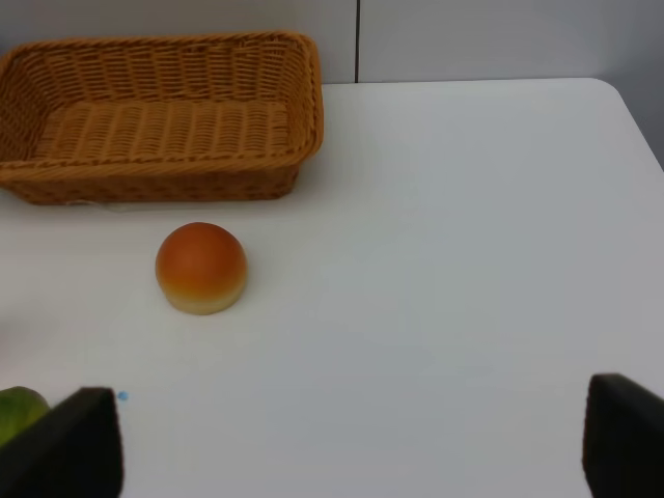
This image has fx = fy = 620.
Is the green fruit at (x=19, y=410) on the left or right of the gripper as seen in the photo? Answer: left
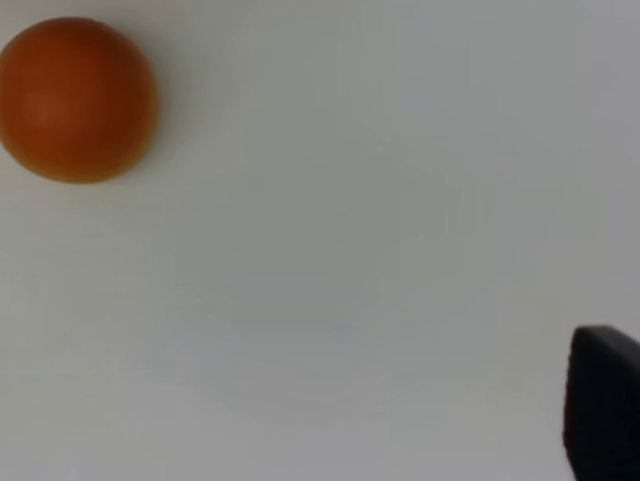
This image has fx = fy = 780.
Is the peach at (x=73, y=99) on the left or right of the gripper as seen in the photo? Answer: left
